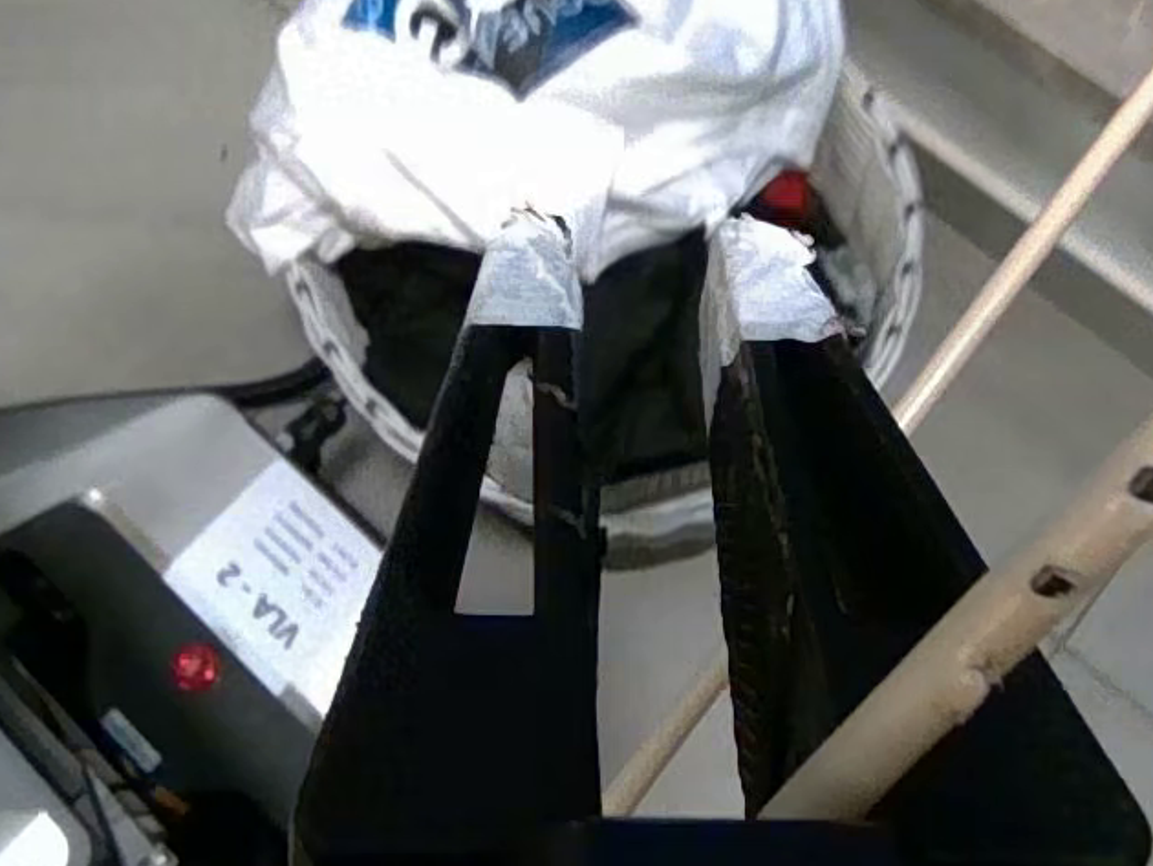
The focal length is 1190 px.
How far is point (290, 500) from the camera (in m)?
0.710
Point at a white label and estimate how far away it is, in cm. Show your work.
Position in the image: (271, 572)
Edges: (234, 650), (356, 528)
Size in the image = sqrt((356 - 234)^2 + (650 - 528)^2) = 173 px
Actual size ≈ 9.6 cm
Depth = focal length * actual size / size in the image = 1190 * 9.6 / 173 = 66.0 cm
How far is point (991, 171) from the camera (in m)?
0.973
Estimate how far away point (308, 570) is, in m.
0.694
